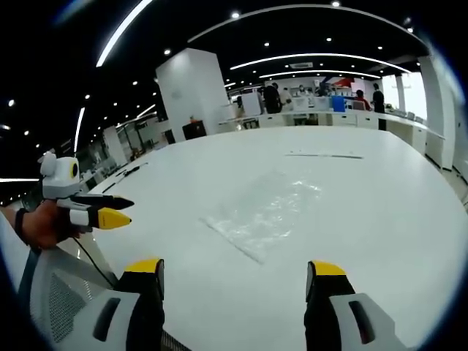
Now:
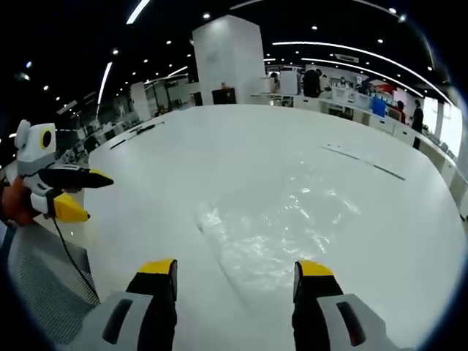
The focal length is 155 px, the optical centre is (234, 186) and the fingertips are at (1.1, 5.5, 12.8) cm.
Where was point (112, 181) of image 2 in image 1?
[133, 203]
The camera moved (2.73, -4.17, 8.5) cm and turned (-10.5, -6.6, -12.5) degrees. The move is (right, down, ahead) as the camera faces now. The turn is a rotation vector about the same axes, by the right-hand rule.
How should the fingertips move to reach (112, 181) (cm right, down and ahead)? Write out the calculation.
In image 1: (133, 203)
Lens distortion: too large to triangulate
Estimated depth ≈ 19.6 cm
Right of the camera ≈ -20.2 cm
Down from the camera ≈ -0.8 cm
From the fingertips = (right, down, depth) − fingertips = (-20.2, -0.8, 19.6) − (1.1, 5.5, 12.8) = (-21.3, -6.3, 6.8) cm
Would the fingertips close on that exact spot? no
